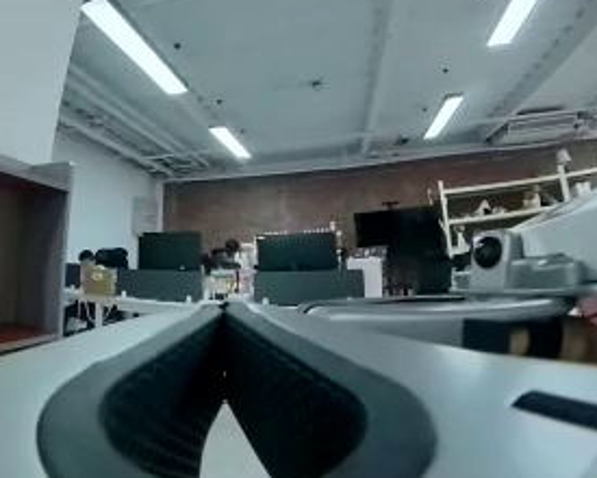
How far from the camera would you say the spot at <352, 74> is?
Answer: 10.1 feet
What's the camera depth reading for the spot at <29, 261>?
Answer: 1.7 feet
Could you work out the distance between the spot at <174, 16> and the spot at <513, 124>?
Answer: 16.1 feet
Which one's further back, the spot at <441, 174> or the spot at <174, 16>?
Answer: The spot at <441, 174>
Given 20 feet, is the spot at <513, 124> nearer the camera than that?
Answer: Yes
